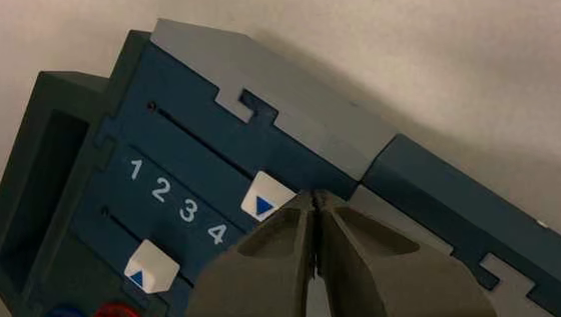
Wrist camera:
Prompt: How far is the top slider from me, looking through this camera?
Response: 144 mm.

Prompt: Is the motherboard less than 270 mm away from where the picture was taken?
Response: Not in the image.

